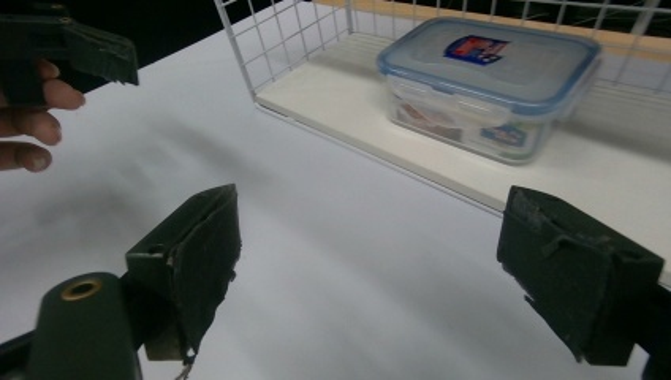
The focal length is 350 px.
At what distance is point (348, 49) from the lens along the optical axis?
37.7 cm

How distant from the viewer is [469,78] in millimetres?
207

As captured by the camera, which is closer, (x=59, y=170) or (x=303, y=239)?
(x=303, y=239)

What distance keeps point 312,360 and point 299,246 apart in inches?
2.79

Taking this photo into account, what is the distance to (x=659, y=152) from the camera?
212mm

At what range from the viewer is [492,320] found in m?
0.17

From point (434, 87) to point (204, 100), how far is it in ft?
0.86

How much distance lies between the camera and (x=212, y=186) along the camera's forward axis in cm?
27.3

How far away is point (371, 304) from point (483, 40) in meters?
0.19

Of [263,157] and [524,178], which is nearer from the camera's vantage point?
[524,178]

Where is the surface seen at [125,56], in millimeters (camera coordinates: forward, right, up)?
(187, -114, 73)

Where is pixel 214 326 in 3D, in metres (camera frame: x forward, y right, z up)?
(0.190, -0.067, -0.076)

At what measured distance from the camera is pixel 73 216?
10.70 inches

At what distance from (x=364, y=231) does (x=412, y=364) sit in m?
0.08

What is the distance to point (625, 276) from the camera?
63 mm

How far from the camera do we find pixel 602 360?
0.228 ft

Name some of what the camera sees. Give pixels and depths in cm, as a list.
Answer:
- container [485, 81]: 20.2 cm
